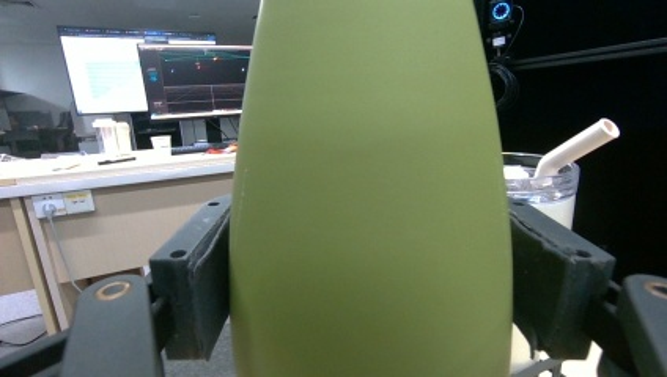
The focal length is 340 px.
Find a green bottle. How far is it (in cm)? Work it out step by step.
Pixel: (372, 255)
Endpoints: (235, 188), (504, 188)
Span in the image = 504 - 235 = 269 px
Actual span ≈ 5.6 cm
Depth = focal length · actual span / span in the image = 340 · 5.6 / 269 = 7.1 cm
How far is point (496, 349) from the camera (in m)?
0.070
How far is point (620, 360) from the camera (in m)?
0.061
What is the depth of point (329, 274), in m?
0.066
